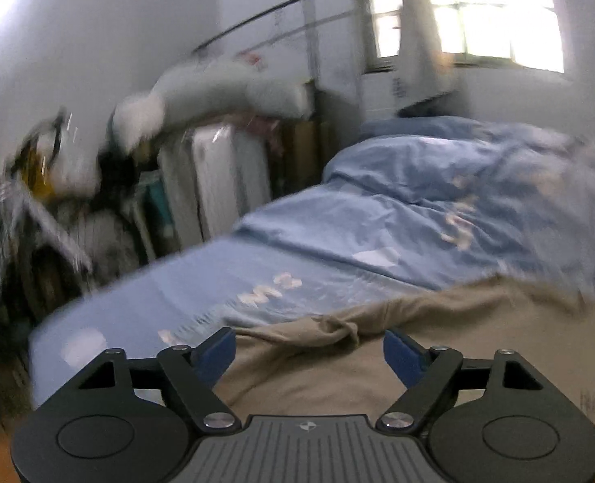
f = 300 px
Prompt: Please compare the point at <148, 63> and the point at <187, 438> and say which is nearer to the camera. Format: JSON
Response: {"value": "point at <187, 438>"}

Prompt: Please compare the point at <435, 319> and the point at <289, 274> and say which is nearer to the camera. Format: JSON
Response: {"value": "point at <435, 319>"}

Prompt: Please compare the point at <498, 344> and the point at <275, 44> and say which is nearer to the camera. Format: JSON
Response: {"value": "point at <498, 344>"}

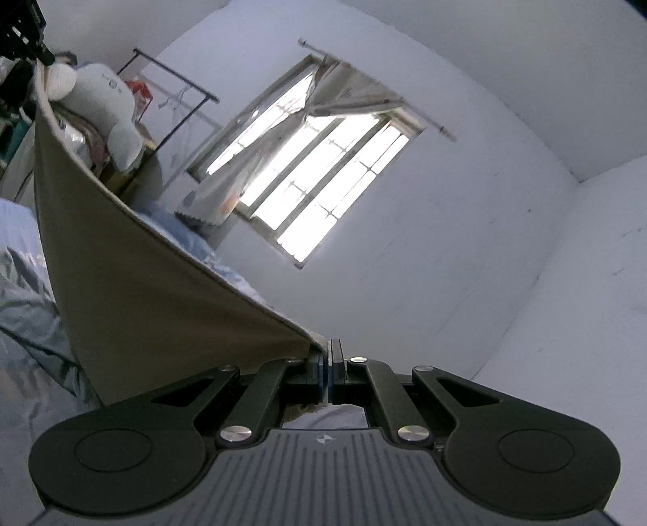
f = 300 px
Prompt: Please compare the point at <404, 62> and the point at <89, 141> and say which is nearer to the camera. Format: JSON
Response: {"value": "point at <89, 141>"}

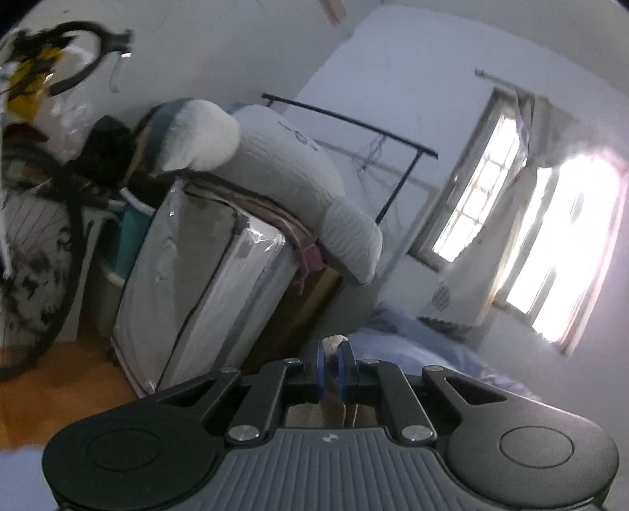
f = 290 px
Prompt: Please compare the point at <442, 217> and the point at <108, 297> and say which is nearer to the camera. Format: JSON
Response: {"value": "point at <108, 297>"}

